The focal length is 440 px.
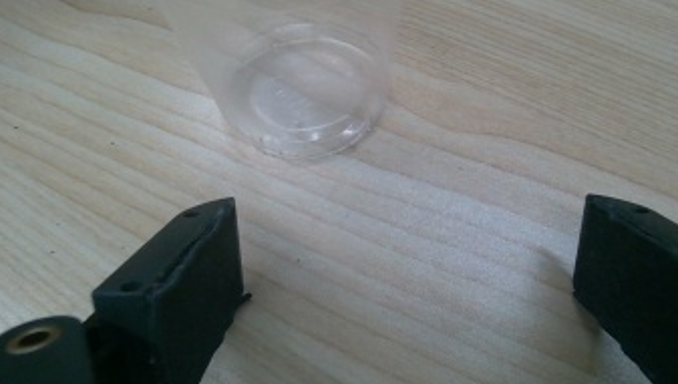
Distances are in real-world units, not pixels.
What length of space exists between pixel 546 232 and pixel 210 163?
9.0cm

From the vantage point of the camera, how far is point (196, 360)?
6.9 centimetres

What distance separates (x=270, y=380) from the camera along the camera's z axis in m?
0.094

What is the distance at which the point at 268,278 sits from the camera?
0.105m

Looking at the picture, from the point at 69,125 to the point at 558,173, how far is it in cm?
13.8

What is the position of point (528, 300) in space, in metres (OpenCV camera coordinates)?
(0.044, 0.025, 0.098)

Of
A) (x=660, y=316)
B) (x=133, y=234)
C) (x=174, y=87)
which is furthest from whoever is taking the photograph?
(x=174, y=87)

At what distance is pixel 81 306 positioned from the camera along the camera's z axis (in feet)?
0.343

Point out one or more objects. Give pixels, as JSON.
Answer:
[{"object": "clear plastic cup", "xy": [294, 77]}]

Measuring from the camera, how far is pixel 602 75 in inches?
5.06

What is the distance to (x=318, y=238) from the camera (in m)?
0.109

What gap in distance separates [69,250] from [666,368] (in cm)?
12.7

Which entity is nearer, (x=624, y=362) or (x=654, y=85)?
(x=624, y=362)

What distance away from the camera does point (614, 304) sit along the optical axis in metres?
0.074

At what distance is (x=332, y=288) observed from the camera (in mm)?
102

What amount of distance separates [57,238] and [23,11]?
0.309 feet

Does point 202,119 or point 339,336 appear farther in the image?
point 202,119

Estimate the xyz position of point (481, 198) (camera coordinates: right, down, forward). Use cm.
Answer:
(3.7, 0.2, 11.1)
